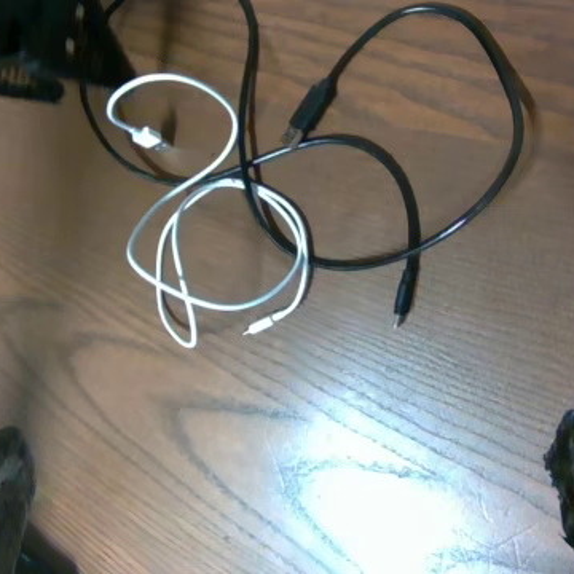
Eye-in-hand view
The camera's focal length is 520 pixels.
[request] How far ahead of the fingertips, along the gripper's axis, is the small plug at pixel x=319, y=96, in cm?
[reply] 25.2 cm.
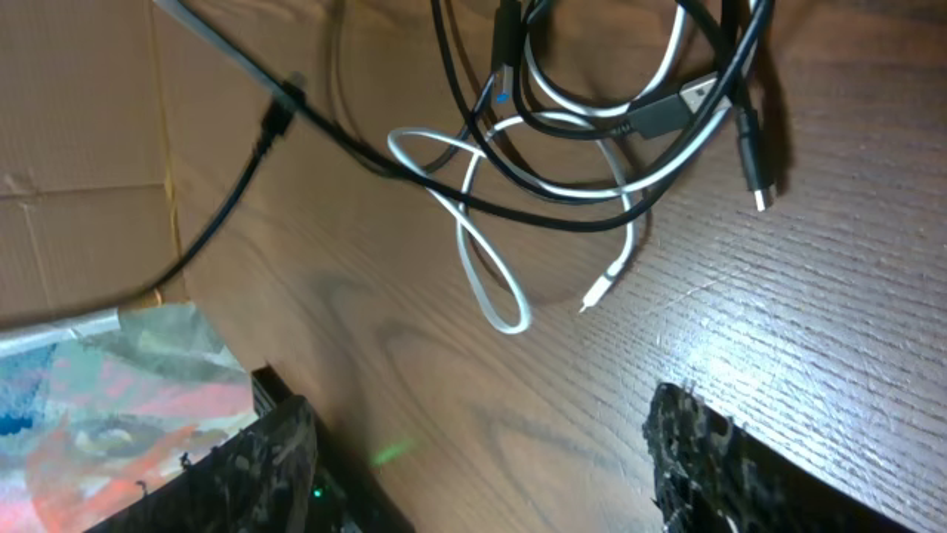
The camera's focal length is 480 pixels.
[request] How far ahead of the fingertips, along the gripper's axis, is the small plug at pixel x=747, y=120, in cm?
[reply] 8.7 cm.
